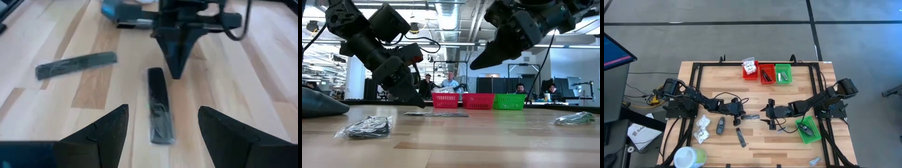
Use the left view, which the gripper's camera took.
[request] Along the gripper's forward direction, how far do the fingertips have left to the comb @ 160,105 (inches)? No need to be exact.
[reply] About 4 inches, forward only.
